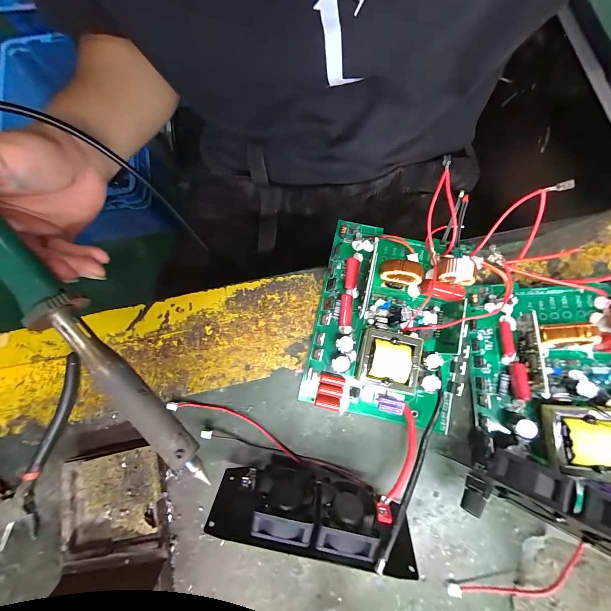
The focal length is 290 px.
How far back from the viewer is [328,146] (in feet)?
1.012

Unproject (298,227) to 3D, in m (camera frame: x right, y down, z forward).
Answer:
(-0.009, -0.107, 0.389)

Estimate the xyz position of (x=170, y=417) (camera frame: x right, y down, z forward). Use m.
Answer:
(-0.087, 0.072, 0.183)

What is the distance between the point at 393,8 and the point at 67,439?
1.350ft

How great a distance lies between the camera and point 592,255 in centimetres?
26.7

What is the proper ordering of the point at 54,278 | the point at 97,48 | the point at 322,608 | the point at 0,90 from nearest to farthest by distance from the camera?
the point at 54,278 → the point at 322,608 → the point at 97,48 → the point at 0,90

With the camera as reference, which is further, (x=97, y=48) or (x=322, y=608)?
(x=97, y=48)

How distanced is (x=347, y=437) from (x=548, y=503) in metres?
0.130

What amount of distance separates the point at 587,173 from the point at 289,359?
48.1cm

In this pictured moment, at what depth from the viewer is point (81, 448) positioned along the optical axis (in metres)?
0.241

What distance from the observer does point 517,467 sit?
0.180 metres

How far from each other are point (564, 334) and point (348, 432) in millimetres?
176

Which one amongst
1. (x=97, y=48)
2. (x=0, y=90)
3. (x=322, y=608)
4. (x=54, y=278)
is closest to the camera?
(x=54, y=278)

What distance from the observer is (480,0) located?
0.191 meters

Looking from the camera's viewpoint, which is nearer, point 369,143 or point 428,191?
point 369,143

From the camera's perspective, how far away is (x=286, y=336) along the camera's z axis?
0.260 m

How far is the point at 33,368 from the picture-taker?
0.254 metres

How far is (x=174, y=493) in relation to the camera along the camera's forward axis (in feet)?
0.771

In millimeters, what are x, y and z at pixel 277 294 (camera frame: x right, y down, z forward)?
(-26, -10, 266)

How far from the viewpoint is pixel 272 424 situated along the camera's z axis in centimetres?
24.6

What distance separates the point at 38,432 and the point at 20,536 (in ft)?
0.253

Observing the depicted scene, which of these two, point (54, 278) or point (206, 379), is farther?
point (206, 379)

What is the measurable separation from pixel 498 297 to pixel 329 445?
7.54 inches
